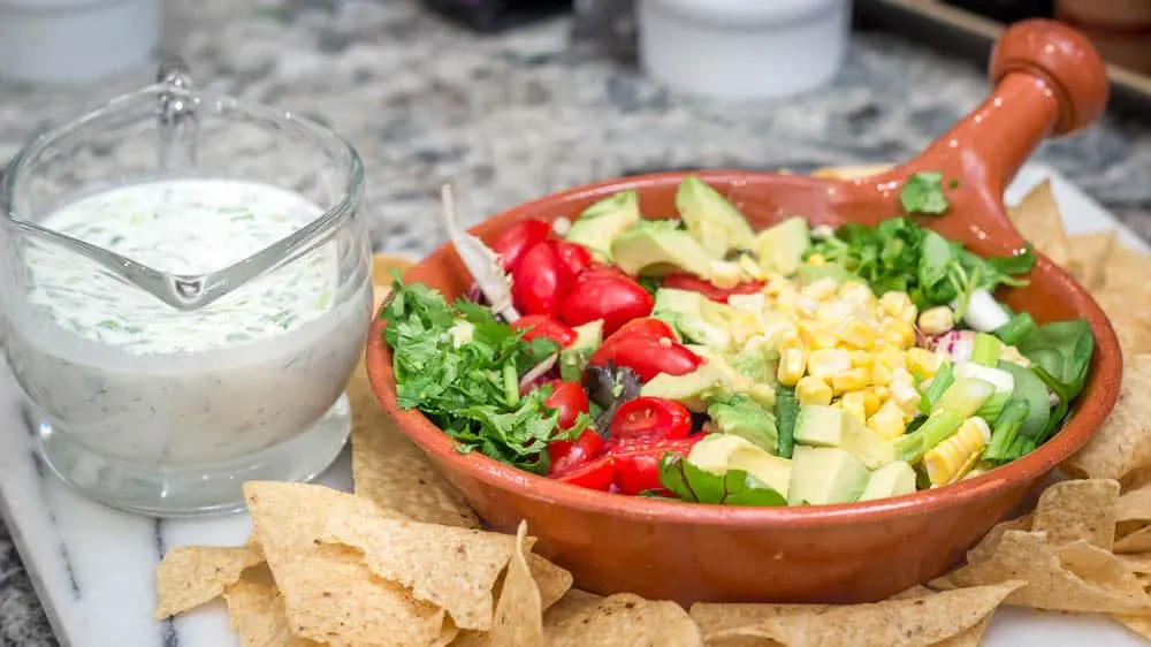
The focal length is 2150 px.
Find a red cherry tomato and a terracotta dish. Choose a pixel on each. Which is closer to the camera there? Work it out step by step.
Red cherry tomato: pixel (709, 287), depth ≈ 73.9 cm
Terracotta dish: pixel (816, 533), depth ≈ 60.8 cm
Compare the depths: 60.8 < 73.9
Closer to the camera: terracotta dish
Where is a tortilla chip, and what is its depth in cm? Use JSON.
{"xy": [432, 562], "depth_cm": 62.9}
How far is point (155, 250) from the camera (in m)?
0.708
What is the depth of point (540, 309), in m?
0.723
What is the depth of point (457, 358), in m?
0.668
